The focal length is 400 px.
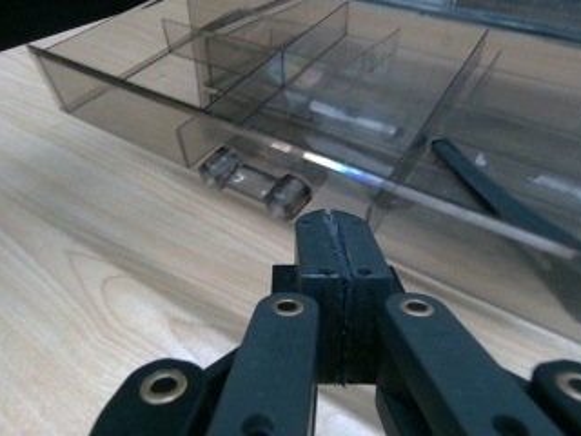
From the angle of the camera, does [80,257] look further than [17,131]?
No

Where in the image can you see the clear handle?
[256,182]

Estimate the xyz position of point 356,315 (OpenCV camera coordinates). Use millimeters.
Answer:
(13, 20, 79)

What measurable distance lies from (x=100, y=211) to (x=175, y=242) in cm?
5.2

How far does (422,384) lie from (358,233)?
0.043m

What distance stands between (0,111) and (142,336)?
0.802ft

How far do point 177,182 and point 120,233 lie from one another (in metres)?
0.048

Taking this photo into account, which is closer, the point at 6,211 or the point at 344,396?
the point at 344,396

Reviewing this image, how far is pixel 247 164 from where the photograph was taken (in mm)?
123

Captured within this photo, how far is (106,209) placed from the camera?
223mm

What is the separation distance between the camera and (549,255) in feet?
0.266

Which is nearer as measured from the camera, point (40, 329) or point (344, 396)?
point (344, 396)

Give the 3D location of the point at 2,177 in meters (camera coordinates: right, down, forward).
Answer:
(-0.177, -0.025, 0.243)

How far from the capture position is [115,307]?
0.582 ft

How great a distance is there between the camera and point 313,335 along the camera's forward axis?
6.3 centimetres

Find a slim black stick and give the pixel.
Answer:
[498, 204]

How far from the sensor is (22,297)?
181 mm

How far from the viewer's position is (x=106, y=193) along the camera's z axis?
0.234 meters

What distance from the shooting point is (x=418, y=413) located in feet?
0.209
